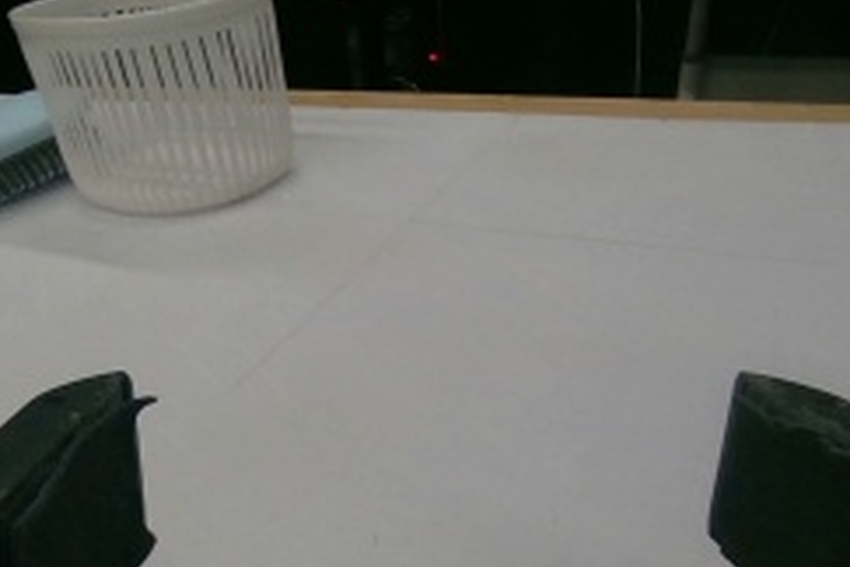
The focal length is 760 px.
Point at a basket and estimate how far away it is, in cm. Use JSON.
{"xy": [148, 50], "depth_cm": 32.6}
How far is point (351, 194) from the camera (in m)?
0.377
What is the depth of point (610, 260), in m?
0.292
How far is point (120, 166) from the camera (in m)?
0.369
